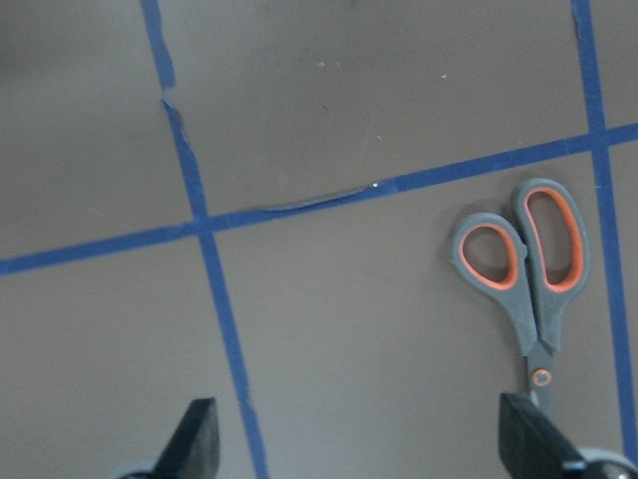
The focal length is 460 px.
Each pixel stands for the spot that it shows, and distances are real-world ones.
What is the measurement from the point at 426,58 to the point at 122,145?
18.6 centimetres

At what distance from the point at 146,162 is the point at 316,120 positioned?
0.105 metres

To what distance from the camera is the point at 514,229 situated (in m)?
0.281

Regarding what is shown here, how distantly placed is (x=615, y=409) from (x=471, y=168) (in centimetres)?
18.4

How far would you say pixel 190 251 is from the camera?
0.936 feet

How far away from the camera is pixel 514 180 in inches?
10.85

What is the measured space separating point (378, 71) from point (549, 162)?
11.5 cm

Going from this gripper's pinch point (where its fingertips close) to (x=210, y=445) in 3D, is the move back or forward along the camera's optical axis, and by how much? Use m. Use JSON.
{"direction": "back", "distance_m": 0.024}

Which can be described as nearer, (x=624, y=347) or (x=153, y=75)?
(x=153, y=75)

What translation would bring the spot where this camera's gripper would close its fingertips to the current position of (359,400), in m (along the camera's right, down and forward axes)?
(0.013, 0.045, 0.138)

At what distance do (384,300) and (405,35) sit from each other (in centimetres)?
15.7

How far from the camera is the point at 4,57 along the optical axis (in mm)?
270

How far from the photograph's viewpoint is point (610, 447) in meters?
0.301

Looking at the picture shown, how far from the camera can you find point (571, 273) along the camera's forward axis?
283 millimetres

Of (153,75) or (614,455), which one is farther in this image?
(614,455)

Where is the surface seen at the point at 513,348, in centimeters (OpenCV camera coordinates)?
(12.2, 6.8, 29.2)

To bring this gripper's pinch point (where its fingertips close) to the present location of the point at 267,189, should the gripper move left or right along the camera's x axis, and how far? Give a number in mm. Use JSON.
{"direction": "left", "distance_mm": 44}

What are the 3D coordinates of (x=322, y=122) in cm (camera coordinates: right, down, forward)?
(0.1, -7.0, 27.2)

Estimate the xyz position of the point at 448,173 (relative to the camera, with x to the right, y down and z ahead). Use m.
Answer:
(0.076, -0.040, 0.275)

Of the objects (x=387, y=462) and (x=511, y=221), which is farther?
(x=387, y=462)

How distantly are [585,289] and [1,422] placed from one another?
0.386 meters

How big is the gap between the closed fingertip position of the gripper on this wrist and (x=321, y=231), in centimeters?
13.8

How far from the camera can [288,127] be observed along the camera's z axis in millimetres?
273

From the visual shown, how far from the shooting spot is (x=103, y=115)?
27.4 cm

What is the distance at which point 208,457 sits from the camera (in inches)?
5.24
